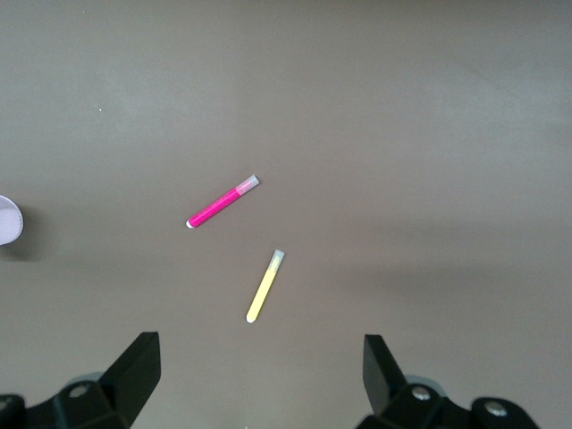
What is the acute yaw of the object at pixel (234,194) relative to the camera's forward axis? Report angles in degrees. 53
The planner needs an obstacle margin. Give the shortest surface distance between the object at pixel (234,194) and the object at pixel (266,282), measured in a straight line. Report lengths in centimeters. 10
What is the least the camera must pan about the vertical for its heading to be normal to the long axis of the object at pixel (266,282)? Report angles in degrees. 66
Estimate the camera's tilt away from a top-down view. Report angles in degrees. 11
